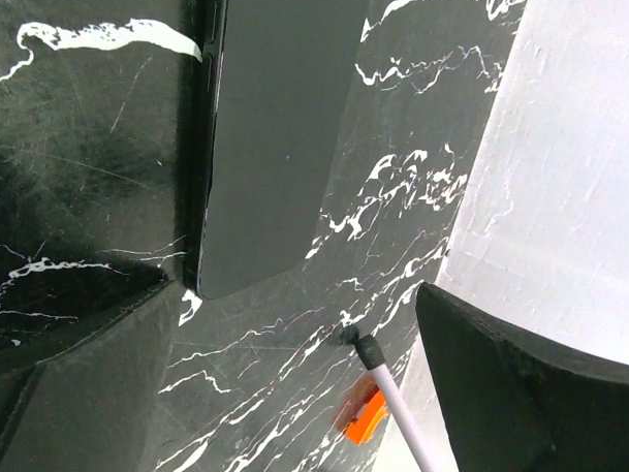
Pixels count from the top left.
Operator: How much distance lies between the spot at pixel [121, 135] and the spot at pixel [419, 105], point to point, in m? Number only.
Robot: 0.194
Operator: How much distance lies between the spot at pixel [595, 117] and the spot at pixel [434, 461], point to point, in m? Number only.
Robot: 0.305
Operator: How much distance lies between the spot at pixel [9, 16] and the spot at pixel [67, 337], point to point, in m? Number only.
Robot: 0.070
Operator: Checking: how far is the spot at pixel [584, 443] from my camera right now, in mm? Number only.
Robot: 64
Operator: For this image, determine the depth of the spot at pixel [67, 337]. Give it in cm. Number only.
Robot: 8.9
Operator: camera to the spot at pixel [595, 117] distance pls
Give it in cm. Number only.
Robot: 33.8
